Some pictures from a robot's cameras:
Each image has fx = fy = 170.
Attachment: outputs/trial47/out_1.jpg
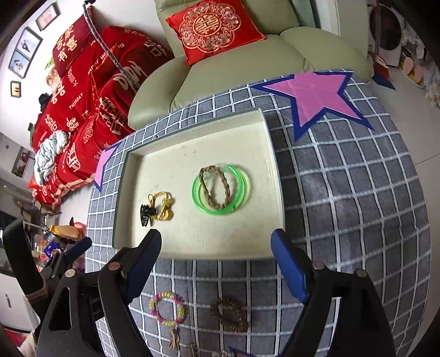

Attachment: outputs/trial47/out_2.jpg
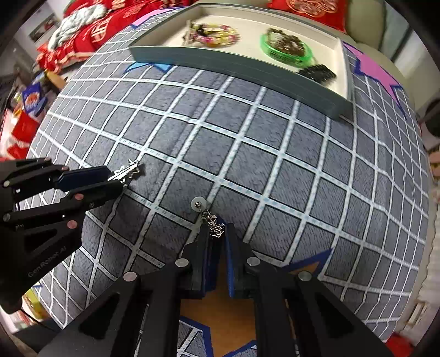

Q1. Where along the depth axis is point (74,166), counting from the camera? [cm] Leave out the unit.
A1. 15.5

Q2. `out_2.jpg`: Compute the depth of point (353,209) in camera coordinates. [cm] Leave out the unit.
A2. 12.1

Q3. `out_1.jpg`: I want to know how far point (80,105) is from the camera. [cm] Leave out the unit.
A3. 109.0

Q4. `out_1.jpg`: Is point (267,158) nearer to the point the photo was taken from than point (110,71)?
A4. yes

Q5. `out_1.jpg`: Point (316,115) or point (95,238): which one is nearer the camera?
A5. point (316,115)

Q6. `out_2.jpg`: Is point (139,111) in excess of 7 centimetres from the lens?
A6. yes

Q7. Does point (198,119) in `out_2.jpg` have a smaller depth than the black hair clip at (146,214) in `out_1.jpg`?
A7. yes

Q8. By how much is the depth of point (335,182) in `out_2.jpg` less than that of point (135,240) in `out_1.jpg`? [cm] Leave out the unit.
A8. 15.5

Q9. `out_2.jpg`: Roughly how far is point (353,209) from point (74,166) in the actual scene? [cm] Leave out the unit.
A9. 31.3

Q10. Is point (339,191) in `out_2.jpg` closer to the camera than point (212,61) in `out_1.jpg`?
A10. yes

